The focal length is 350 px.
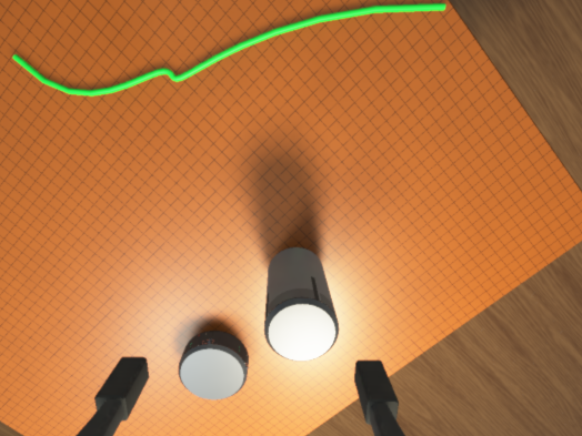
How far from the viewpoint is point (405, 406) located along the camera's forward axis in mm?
1305

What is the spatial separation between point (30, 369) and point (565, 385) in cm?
164.1

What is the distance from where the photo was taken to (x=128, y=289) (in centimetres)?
41.9

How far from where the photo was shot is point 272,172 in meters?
0.383

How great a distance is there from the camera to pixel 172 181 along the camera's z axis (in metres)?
0.382

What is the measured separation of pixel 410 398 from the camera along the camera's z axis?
4.246 ft

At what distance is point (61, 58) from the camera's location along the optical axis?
34.3 cm

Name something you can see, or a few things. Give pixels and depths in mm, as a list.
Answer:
- can [299, 306]: 295 mm

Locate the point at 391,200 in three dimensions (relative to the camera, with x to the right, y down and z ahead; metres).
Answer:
(0.111, -0.019, 0.397)

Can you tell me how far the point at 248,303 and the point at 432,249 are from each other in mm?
229

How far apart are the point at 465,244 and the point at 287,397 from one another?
0.306m

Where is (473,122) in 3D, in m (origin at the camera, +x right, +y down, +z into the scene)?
(0.187, -0.097, 0.376)

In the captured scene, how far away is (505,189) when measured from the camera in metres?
0.398

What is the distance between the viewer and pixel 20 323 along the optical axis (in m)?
0.428

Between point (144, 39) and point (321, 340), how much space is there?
32.6cm
